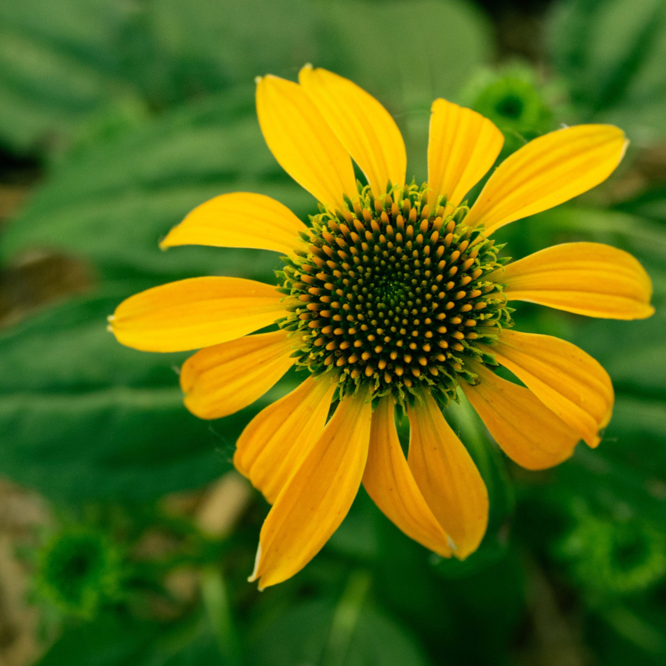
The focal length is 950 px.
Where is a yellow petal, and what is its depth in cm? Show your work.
Pixel: (315, 494)
Opposite edges: (260, 588), (369, 400)
Size in the image = sqrt((369 - 260)**2 + (588 - 400)**2) = 217 px
Actual size ~ 3.0 cm
Distance = focal length * actual size / size in the image = 950 * 3.0 / 217 = 13.1 cm
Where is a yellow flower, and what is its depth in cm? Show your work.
Pixel: (389, 314)
Opposite edges: (243, 469), (571, 128)
Size in the image = sqrt((571 - 243)**2 + (469 - 128)**2) = 473 px
Actual size ~ 6.7 cm
Distance = focal length * actual size / size in the image = 950 * 6.7 / 473 = 13.5 cm
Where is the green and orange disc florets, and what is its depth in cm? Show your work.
Pixel: (395, 295)
Opposite edges: (280, 289), (504, 300)
Size in the image = sqrt((504 - 280)**2 + (300 - 289)**2) = 224 px
Actual size ~ 3.4 cm
Distance = focal length * actual size / size in the image = 950 * 3.4 / 224 = 14.4 cm
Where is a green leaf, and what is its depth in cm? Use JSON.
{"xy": [157, 194], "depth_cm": 17.6}
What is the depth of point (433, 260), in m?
0.143
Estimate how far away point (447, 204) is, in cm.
14.2
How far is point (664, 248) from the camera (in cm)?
18.0
